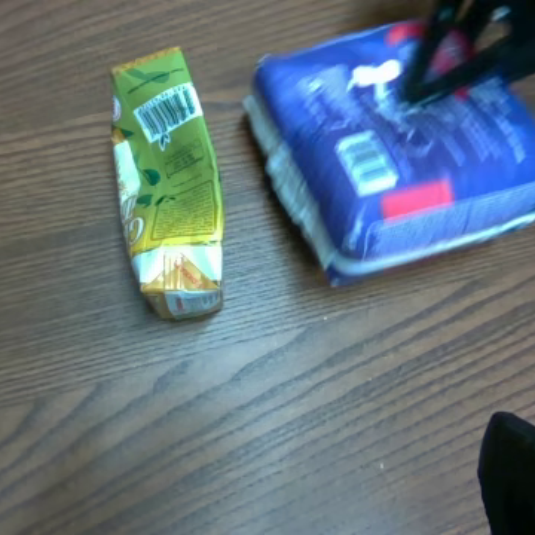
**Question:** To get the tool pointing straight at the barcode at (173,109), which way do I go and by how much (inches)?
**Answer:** left by 0.9, up by 1.5

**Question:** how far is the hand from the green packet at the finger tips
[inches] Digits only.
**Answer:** 6.7

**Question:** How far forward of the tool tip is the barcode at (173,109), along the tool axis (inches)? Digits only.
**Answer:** 7.1

